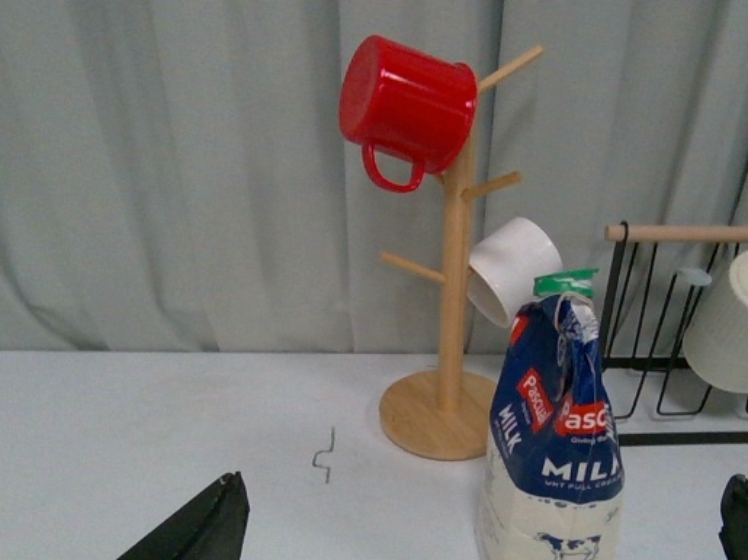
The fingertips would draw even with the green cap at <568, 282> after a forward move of 0.20 m.
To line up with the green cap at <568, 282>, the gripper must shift right.
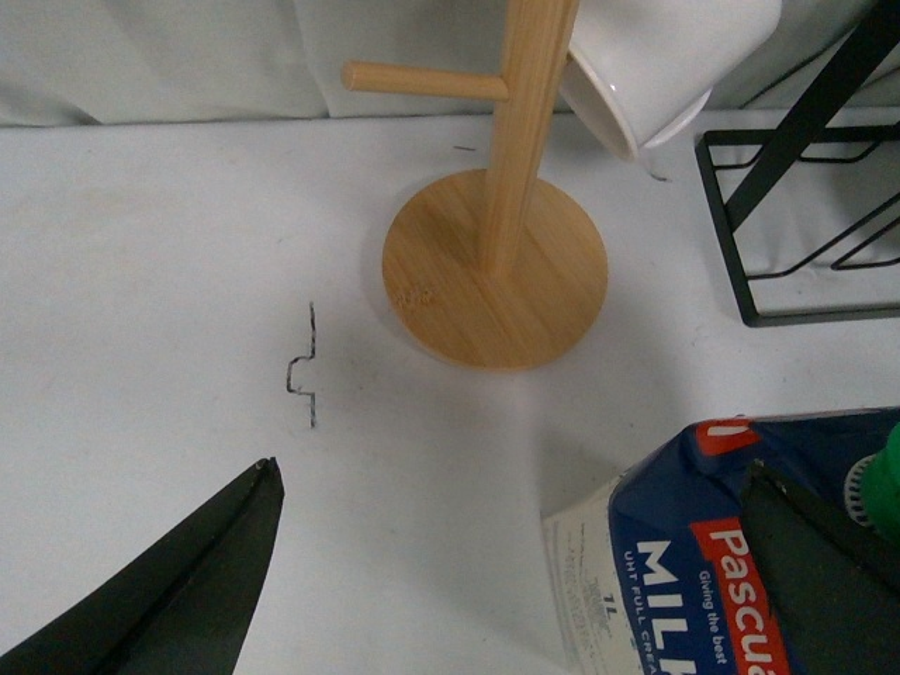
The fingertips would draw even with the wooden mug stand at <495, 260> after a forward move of 0.20 m.
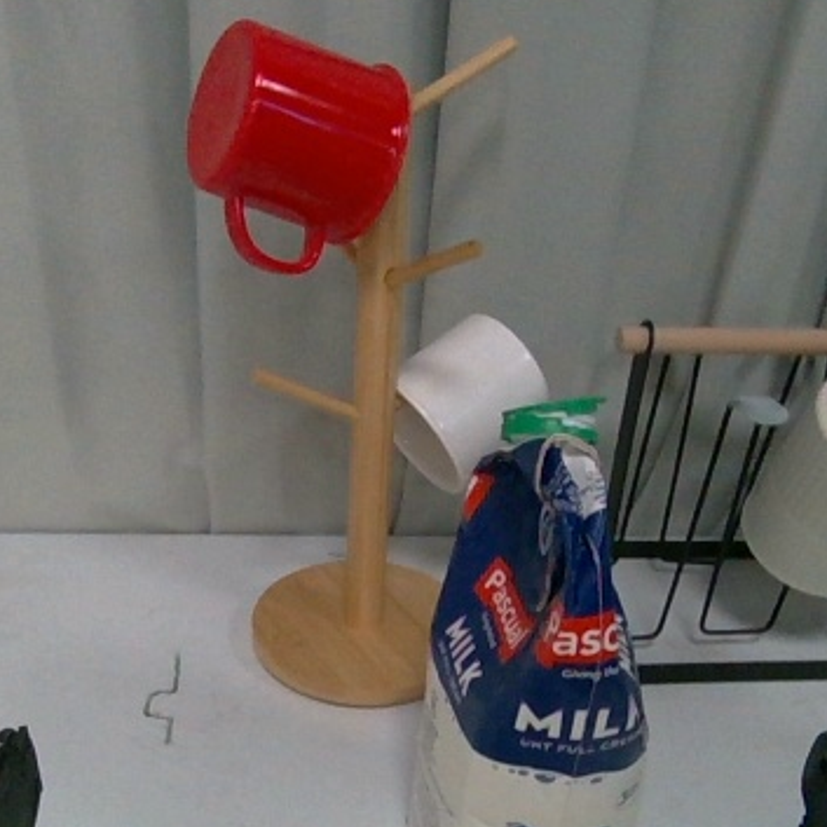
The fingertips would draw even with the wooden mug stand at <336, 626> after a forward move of 0.36 m.
